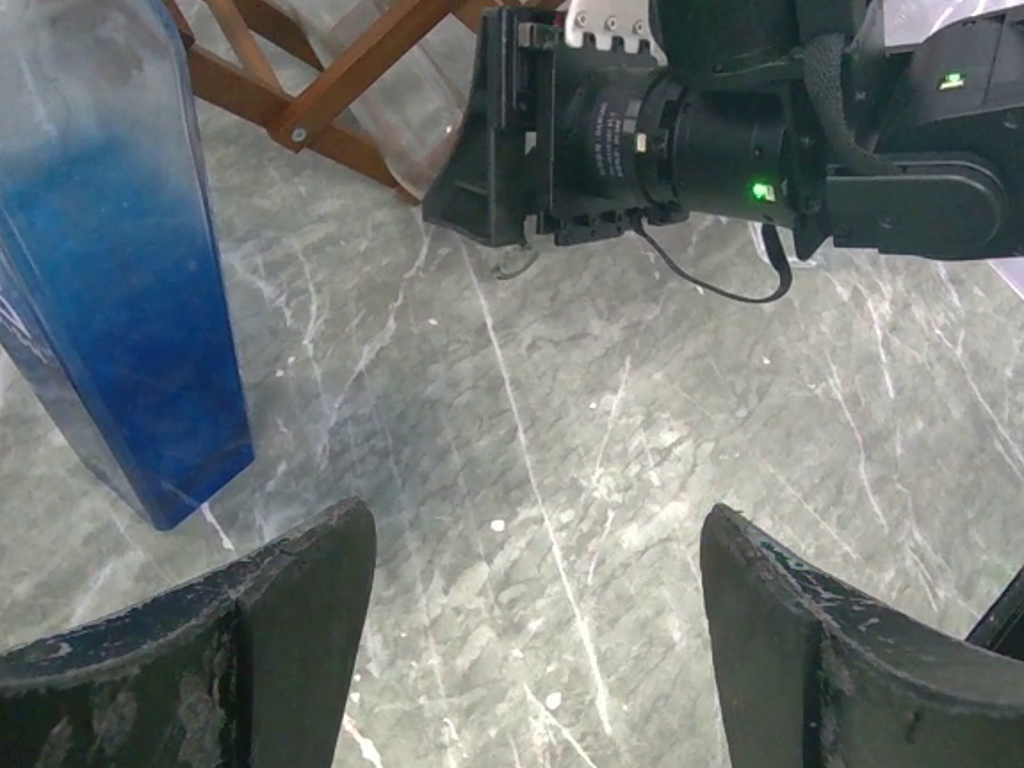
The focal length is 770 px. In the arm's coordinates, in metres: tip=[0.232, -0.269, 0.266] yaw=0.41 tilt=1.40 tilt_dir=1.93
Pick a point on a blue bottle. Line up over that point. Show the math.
Blue bottle: at (11, 93)
Where the gripper would land: (401, 711)
Error right in the picture ≈ -0.116 m
Error up in the picture ≈ 0.080 m
Picture right, in the arm's axes = (cos(yaw), sin(yaw)) = (cos(0.41), sin(0.41)) = (0.917, 0.399)
Picture up, in the arm's axes = (-sin(yaw), cos(yaw)) = (-0.399, 0.917)
Move = error right · picture right + error up · picture up = -0.116 · (0.917, 0.399) + 0.080 · (-0.399, 0.917) = (-0.138, 0.027) m
Goal = tip + move = (0.232, -0.269) + (-0.138, 0.027) = (0.094, -0.242) m
Distance to move = √((-0.138)² + 0.027²) = 0.141 m
Lined up before the move (within 0.02 m)? 0.141 ≥ 0.02, so no
